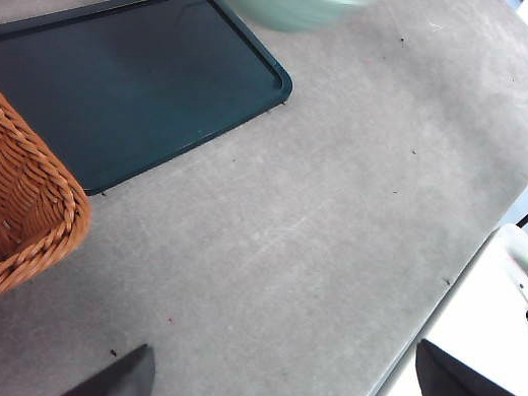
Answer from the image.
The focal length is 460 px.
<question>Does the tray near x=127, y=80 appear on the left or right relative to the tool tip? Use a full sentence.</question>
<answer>In this image, the tray near x=127, y=80 sits on the gripper's left.</answer>
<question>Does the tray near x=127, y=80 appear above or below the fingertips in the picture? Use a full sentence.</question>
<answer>In the picture, the tray near x=127, y=80 is above the fingertips.</answer>
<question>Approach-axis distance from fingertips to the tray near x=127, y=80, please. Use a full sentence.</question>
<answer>The forward distance from the fingertips along the gripper's axis to the tray near x=127, y=80 is 32.6 cm.</answer>
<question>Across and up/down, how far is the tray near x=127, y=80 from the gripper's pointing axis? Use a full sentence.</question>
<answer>The sideways and vertical offset from the gripper's axis to the tray near x=127, y=80 is 14.1 cm to the left and 6.3 cm up.</answer>
